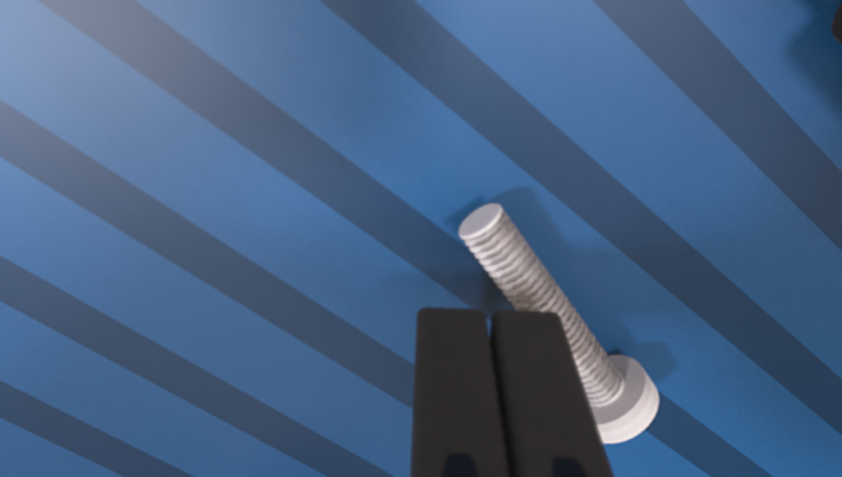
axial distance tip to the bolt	0.8 cm
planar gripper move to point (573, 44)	1.2 cm to the right, 4.0 cm up
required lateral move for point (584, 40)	right
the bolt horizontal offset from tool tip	0.8 cm to the right
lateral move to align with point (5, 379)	8.5 cm to the left
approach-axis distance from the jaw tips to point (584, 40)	1.9 cm
